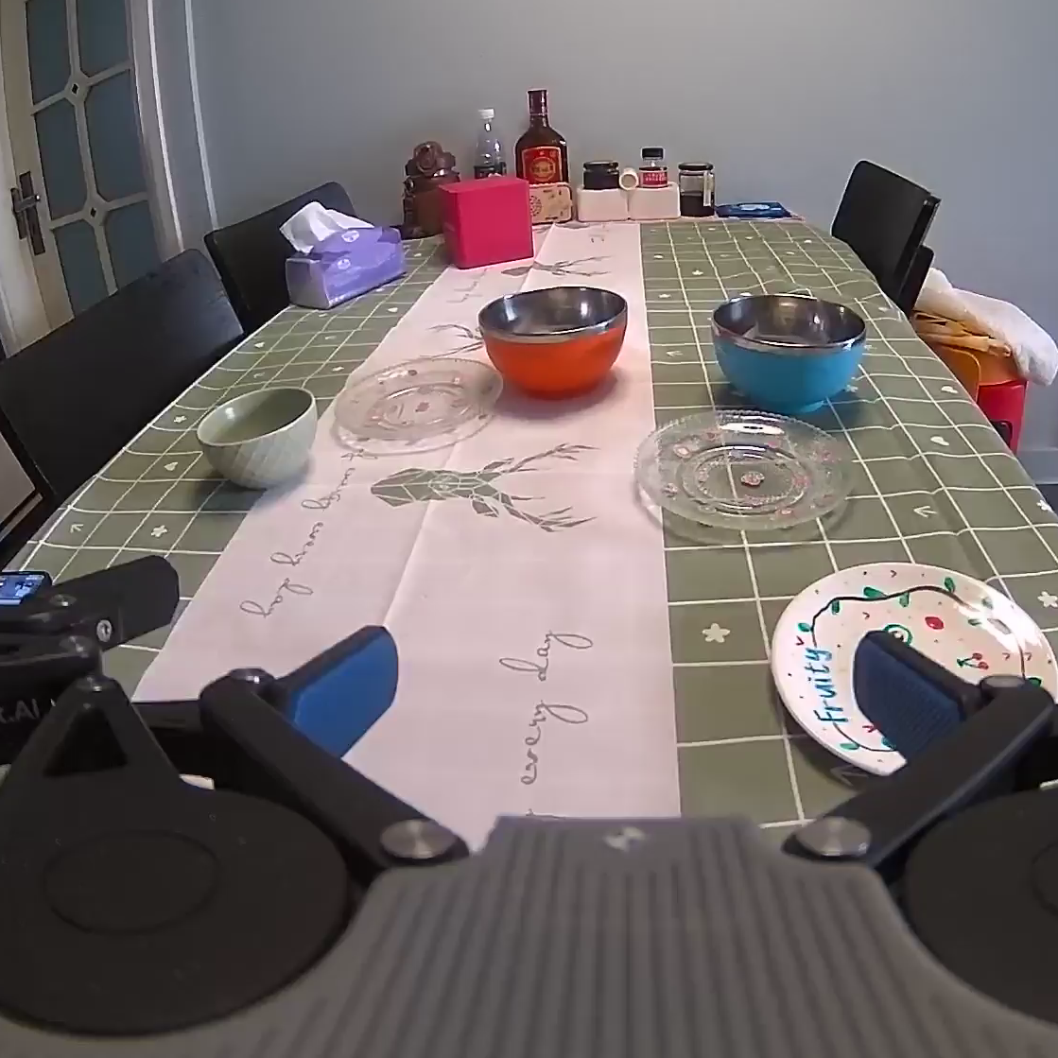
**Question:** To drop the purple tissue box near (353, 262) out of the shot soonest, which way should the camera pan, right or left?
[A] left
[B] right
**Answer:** B

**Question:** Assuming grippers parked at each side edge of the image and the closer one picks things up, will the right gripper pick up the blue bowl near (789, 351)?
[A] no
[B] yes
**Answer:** B

